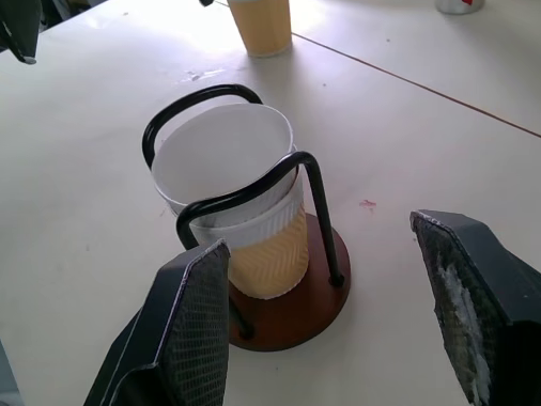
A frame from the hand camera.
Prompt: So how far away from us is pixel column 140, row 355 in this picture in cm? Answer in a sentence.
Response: It's 6.3 cm away.

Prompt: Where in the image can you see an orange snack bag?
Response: I can't see the orange snack bag here.

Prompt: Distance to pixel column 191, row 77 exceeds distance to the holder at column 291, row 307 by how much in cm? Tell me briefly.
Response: Around 22.5 cm deeper.

